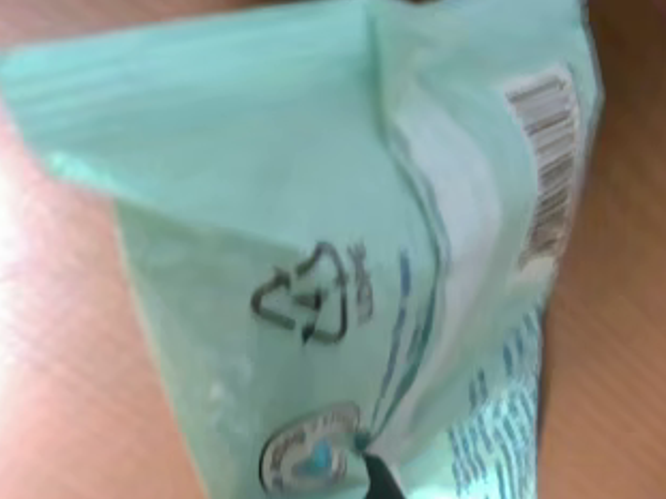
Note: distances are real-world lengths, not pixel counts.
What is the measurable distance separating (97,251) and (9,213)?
1.7cm

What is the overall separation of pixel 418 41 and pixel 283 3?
28 mm

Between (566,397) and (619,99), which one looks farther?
(566,397)

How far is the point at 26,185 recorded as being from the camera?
0.121m

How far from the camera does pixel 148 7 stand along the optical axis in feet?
0.376

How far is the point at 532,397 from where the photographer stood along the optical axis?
157mm

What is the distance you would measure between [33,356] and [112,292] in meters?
0.021

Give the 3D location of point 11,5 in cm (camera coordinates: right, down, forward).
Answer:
(-5.2, -3.9, 10.9)

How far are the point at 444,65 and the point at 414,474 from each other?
79 mm

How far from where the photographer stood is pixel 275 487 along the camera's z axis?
0.075 meters

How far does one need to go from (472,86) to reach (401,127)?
17 millimetres

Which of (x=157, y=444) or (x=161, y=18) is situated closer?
(x=161, y=18)

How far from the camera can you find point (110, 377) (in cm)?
13.9

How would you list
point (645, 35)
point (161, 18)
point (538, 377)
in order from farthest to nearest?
point (538, 377)
point (645, 35)
point (161, 18)

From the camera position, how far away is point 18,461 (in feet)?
0.465

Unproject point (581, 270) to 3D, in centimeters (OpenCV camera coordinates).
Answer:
(5.4, 0.5, 15.4)

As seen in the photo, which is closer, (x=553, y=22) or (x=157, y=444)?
(x=553, y=22)

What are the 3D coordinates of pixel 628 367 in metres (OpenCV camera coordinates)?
(0.070, 0.028, 0.168)

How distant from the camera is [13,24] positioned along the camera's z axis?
0.110 m

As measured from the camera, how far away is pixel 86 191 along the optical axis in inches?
4.83

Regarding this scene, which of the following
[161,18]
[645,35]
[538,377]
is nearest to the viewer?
[161,18]

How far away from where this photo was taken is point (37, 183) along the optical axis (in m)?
0.121
